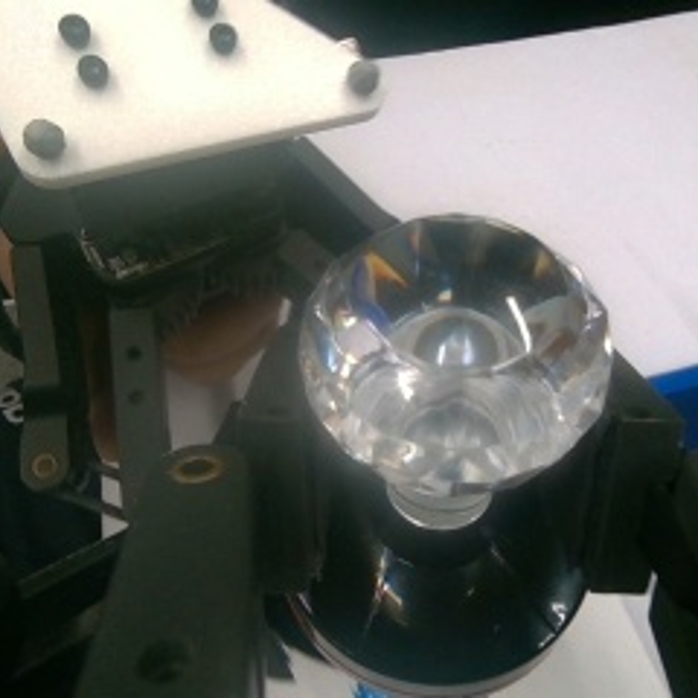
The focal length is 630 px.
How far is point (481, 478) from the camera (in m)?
0.071
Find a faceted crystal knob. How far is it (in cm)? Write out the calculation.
Pixel: (455, 347)
Endpoints: (337, 439), (574, 270)
Apparent span = sqrt((574 - 337)**2 + (439 - 270)**2) = 291 px
Actual span ~ 3.5 cm
Depth = focal length * actual span / apparent span = 630 * 3.5 / 291 = 7.6 cm
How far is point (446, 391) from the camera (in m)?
0.073
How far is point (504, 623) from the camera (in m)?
0.086
